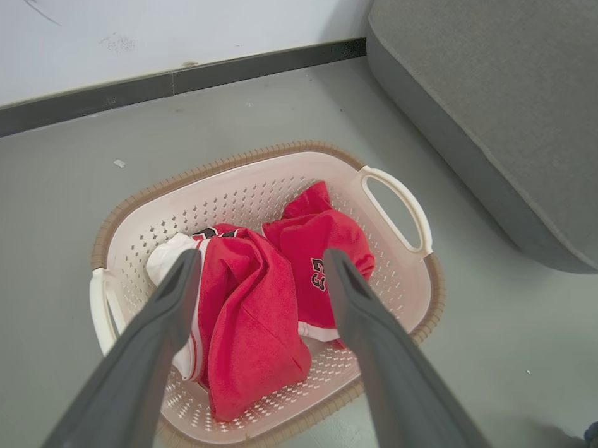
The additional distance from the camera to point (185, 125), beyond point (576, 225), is 9 centimetres.
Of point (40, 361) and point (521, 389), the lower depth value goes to point (40, 361).
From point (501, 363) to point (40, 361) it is 59 centimetres.
